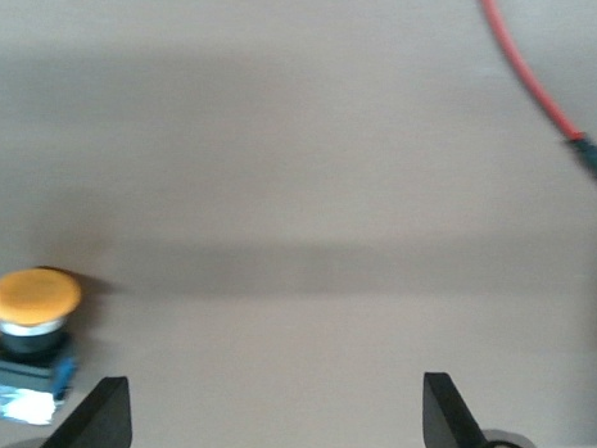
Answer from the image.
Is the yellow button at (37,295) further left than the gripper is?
Yes.
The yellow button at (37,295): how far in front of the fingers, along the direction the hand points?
7.6 centimetres.
